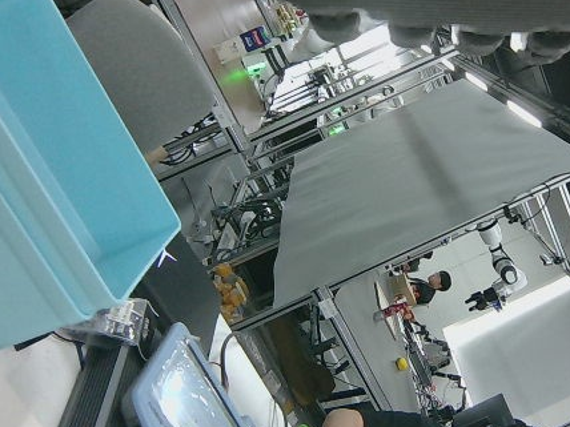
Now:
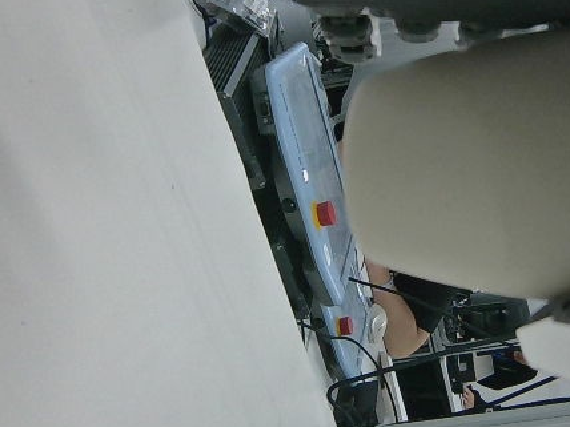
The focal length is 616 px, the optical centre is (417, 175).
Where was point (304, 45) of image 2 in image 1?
[181, 329]
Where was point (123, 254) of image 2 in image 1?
out of view
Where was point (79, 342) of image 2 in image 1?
out of view
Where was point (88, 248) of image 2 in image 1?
out of view
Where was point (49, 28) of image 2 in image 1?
out of view
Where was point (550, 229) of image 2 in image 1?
out of view
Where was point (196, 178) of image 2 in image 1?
out of view
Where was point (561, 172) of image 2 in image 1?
out of view
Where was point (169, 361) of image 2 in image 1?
out of view
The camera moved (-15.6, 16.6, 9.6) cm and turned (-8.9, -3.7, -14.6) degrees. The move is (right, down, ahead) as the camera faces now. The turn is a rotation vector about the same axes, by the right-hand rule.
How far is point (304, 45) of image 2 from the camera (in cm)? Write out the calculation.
Match in image 1: (181, 329)
Lens distortion: small
Corrected for the turn = (181, 329) rotated by (8.9, 3.7, 14.6) degrees = (211, 173)
Parallax in y = 173 − 45 = 128 px
Pixels from centre = 173 − 175 = -2 px
Depth = (focal length × move down − pixels from centre × move ahead) ÷ parallax = (616 × 16.6 − (-2) × 9.6) ÷ 128 = (10225.6 − (-19.2)) ÷ 128 = 10244.8 ÷ 128 = 80.0 cm
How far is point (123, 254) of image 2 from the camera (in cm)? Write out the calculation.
Match in image 1: out of view, so can't triangulate
Estimated depth ≈ 35.6 cm
